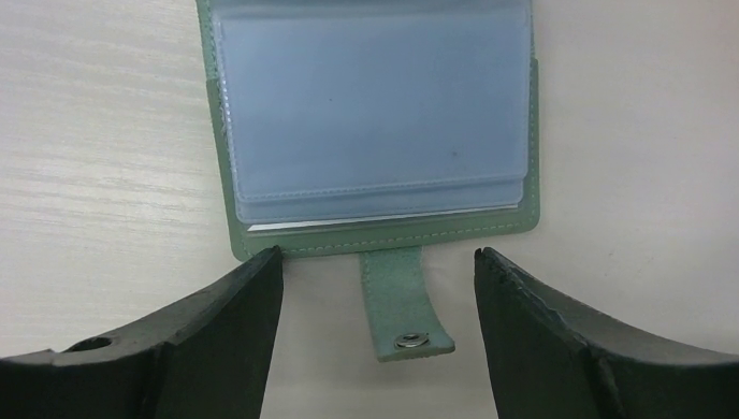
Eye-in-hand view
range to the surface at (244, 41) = 13.4 centimetres
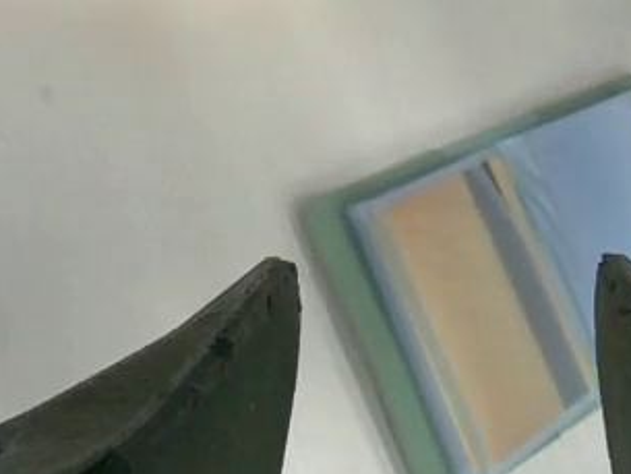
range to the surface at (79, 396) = 9.6 centimetres
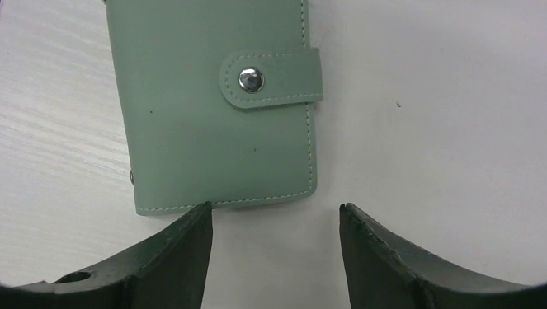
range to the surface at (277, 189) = 15.0 centimetres
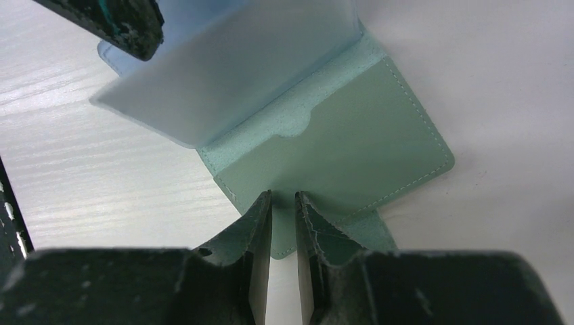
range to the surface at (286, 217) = 15.4 centimetres
